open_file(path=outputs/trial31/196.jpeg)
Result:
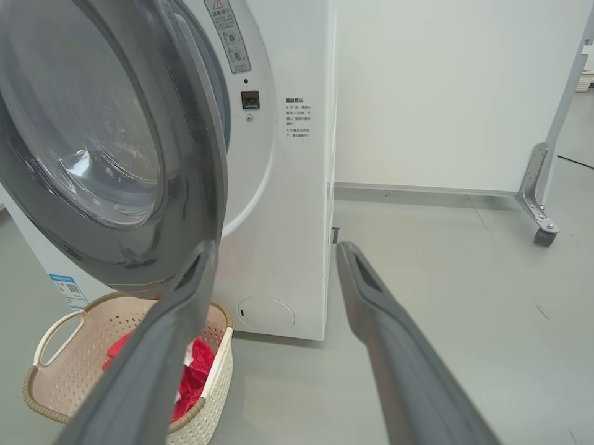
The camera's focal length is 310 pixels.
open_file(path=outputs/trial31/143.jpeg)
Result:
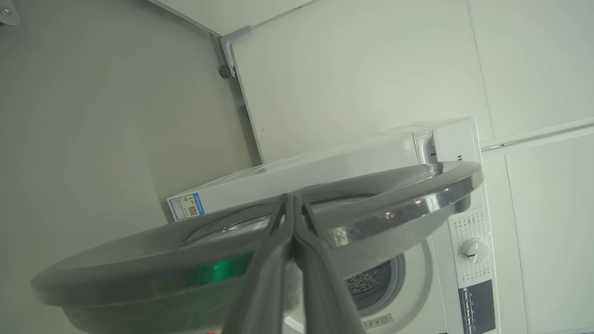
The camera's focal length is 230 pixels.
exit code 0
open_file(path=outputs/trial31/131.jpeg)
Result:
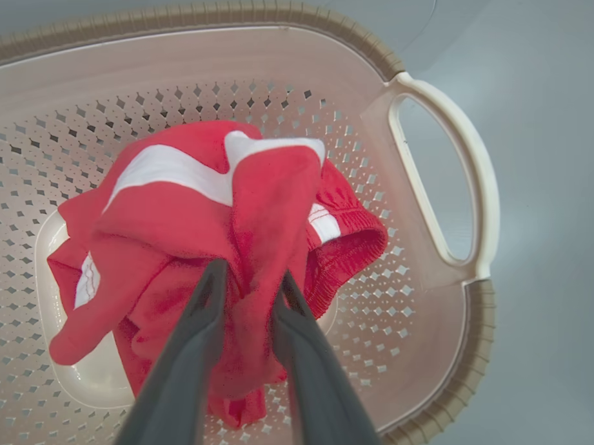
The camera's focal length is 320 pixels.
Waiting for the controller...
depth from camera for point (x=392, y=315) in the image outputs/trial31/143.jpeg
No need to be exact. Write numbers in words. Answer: Fifty-four centimetres
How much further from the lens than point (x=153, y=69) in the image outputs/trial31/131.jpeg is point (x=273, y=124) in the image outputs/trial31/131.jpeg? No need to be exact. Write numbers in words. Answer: Five centimetres
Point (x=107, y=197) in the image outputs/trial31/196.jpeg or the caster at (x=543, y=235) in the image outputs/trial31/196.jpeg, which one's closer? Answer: Point (x=107, y=197) in the image outputs/trial31/196.jpeg
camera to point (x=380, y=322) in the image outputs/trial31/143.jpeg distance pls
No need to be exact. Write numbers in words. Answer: Fifty-five centimetres
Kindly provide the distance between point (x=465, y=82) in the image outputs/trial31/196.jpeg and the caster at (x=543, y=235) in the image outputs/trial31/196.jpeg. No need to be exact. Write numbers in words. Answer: Forty-four centimetres
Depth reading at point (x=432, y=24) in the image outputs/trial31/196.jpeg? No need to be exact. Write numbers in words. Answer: Seventy-three centimetres
